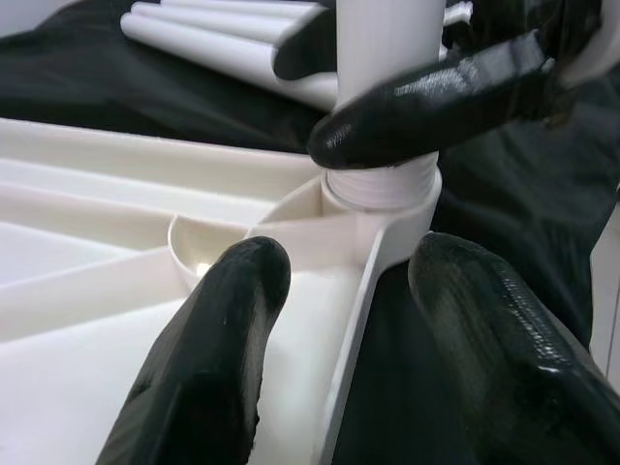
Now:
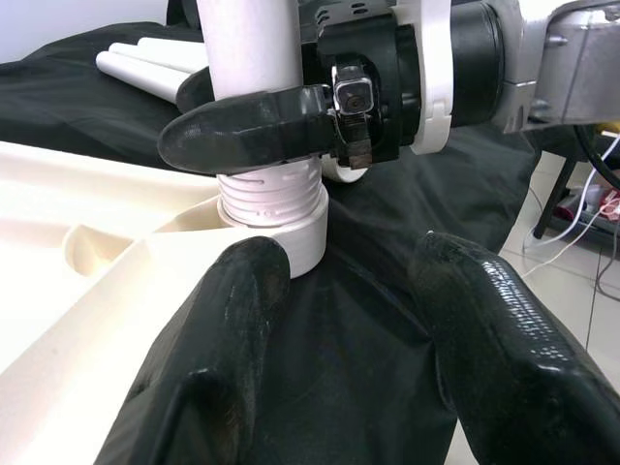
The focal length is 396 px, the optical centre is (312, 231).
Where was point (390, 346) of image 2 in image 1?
hidden
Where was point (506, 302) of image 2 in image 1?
on the gripper
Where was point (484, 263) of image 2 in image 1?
on the gripper
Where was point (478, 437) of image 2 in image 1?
on the gripper
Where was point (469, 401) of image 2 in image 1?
on the gripper
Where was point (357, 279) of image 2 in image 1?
hidden
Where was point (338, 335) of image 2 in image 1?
hidden
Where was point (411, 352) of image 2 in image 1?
hidden
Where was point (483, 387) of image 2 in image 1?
on the gripper
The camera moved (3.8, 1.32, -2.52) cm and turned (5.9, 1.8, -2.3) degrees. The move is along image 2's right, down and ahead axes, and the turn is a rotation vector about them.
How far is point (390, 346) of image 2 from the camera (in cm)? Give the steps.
Same point in image 1: hidden, so can't triangulate
Depth by eye ≈ 18.6 cm
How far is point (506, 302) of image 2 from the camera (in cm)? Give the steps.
Same point in image 1: it moves with the camera, so can't triangulate
Depth by eye ≈ 6.4 cm
